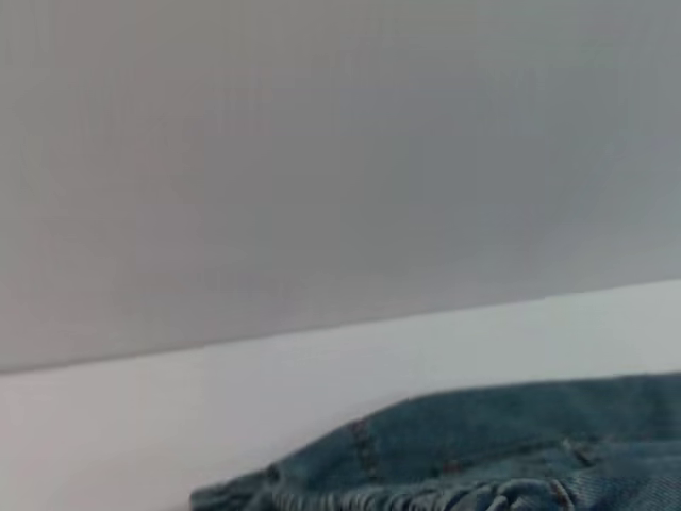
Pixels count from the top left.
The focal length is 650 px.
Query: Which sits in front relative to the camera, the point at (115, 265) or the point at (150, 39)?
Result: The point at (150, 39).
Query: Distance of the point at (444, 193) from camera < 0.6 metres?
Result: Yes.
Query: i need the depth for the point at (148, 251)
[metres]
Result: 0.381 metres.
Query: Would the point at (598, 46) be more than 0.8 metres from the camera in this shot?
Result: No.
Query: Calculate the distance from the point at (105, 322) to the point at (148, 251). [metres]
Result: 0.061 metres.
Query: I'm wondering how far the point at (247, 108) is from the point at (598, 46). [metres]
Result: 0.201 metres.
